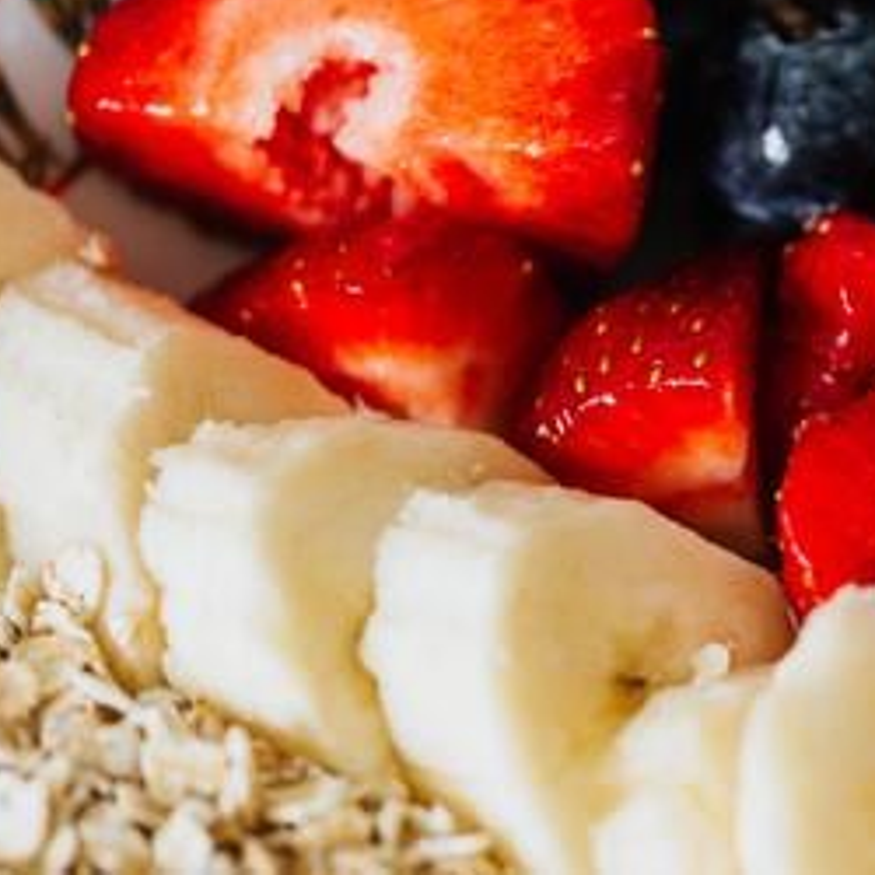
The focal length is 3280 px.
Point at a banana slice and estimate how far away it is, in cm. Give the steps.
Position in the image: (106, 425)
Endpoints: (124, 285), (124, 680)
Apparent size = 680 - 285 = 395 px
Real size ≈ 2.5 cm
Depth = focal length × real size / apparent size = 3280 × 2.5 / 395 = 20.8 cm
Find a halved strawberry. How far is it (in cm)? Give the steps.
Position in the image: (386, 71)
Endpoints: (78, 64), (652, 71)
Apparent size = √((652 - 78)² + (71 - 64)²) = 574 px
Real size ≈ 3.9 cm
Depth = focal length × real size / apparent size = 3280 × 3.9 / 574 = 22.3 cm
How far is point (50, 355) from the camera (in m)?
0.207
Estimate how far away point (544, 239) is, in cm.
22.4
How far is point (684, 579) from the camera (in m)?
0.200
